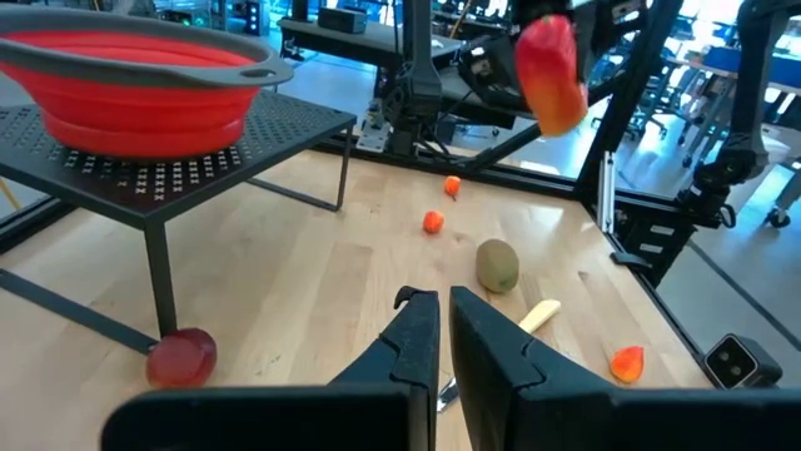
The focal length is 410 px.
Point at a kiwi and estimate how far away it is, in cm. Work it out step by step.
Position in the image: (496, 257)
Endpoints: (497, 239), (497, 292)
Span in the image = 292 - 239 = 53 px
Physical span: about 6.5 cm
Distance = focal length * physical span / span in the image = 410 * 6.5 / 53 = 50.3 cm
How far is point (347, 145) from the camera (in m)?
0.546
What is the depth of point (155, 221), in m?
0.262
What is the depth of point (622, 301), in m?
0.519
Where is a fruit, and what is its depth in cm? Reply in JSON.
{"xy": [182, 358], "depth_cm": 28.4}
